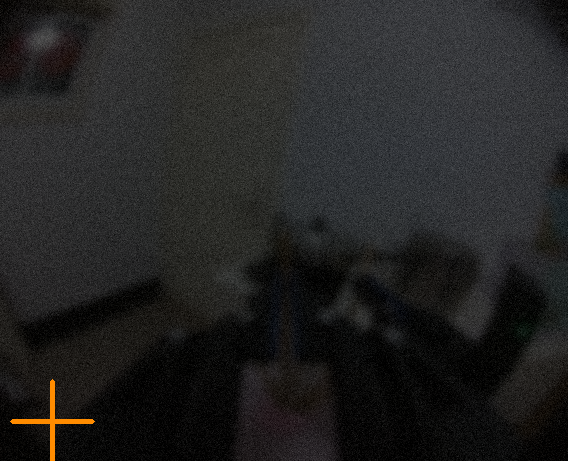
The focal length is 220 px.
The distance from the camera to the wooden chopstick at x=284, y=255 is 5.1 in.
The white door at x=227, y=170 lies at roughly 45.2 in from the camera.
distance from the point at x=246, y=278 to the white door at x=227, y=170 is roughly 27.5 in
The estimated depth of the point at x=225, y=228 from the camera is 47.2 in.
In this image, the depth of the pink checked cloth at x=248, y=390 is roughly 12.7 in.
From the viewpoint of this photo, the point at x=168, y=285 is 60.7 in away.
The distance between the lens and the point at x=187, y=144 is 49.8 in.
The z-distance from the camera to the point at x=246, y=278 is 25.5 in.
